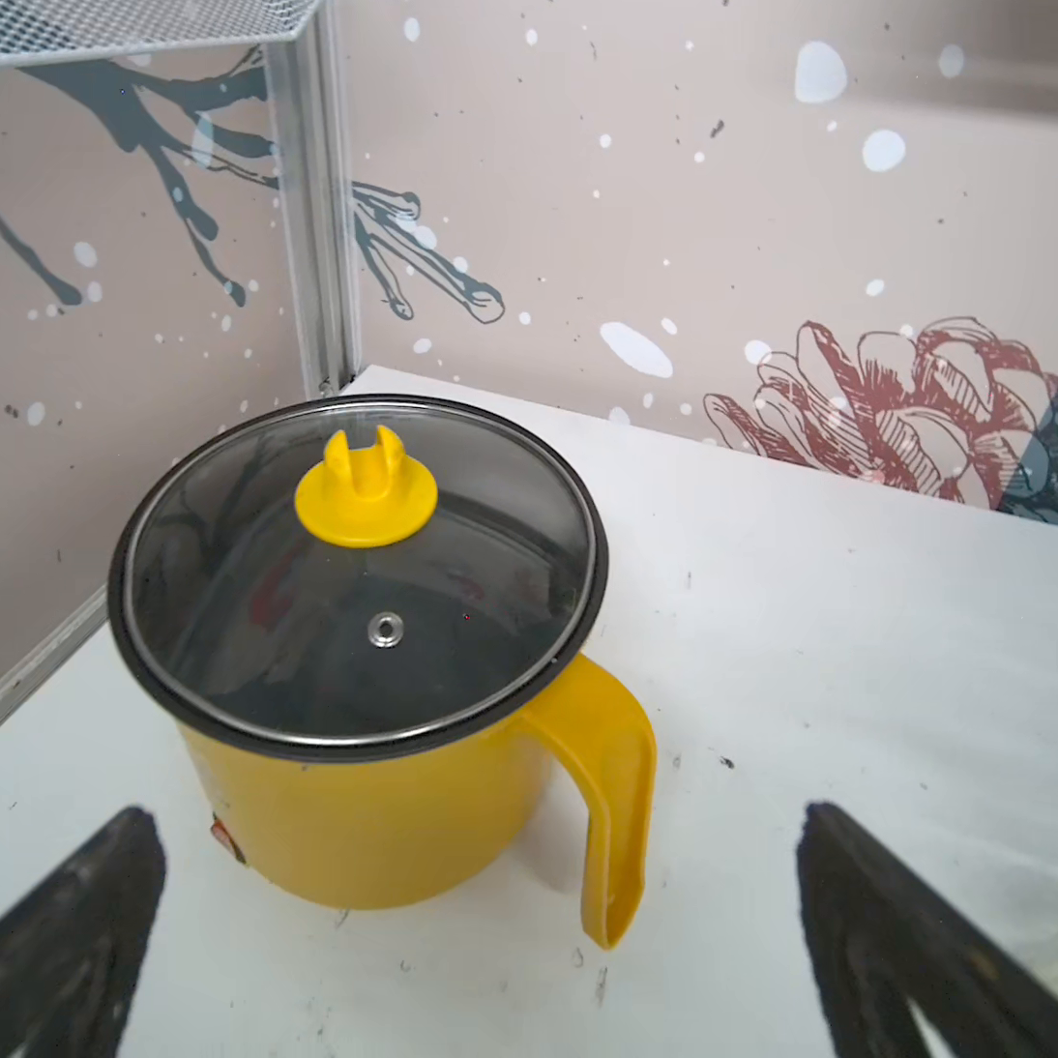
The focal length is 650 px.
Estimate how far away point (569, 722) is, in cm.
18.5
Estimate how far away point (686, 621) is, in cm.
37.1
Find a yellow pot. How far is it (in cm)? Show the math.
Location: (352, 612)
Edges: (112, 613), (626, 689)
Span in pixels = √((626 - 112)² + (689 - 613)²) = 520 px
True span ≈ 16.0 cm
Depth = focal length × true span / span in pixels = 650 × 16.0 / 520 = 20.0 cm
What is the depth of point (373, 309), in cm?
59.0
